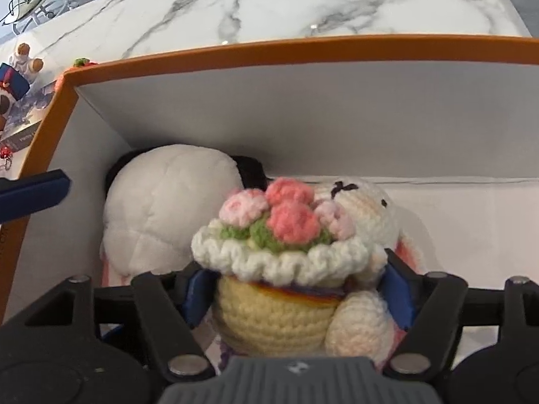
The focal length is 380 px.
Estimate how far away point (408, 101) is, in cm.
16.1
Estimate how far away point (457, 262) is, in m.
0.198
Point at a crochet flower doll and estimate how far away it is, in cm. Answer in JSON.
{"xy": [294, 262], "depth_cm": 10.3}
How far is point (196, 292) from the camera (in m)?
0.101
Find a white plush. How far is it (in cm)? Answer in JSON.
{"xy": [171, 191], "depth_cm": 17.2}
